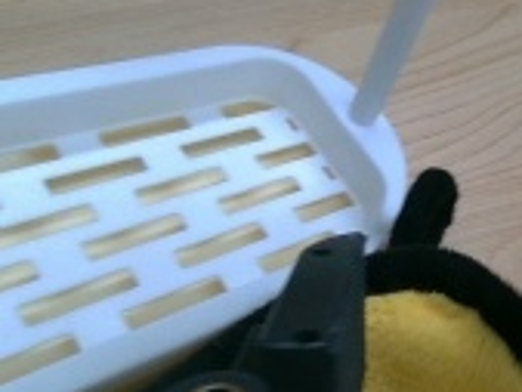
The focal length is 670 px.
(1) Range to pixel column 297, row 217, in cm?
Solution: 16.5 centimetres.
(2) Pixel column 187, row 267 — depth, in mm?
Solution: 150 millimetres.
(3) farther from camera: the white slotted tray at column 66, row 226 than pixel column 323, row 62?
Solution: No.
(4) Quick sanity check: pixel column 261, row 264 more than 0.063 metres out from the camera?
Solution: Yes.
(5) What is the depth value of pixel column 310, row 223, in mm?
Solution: 165 millimetres.
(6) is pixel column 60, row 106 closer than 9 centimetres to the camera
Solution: No.
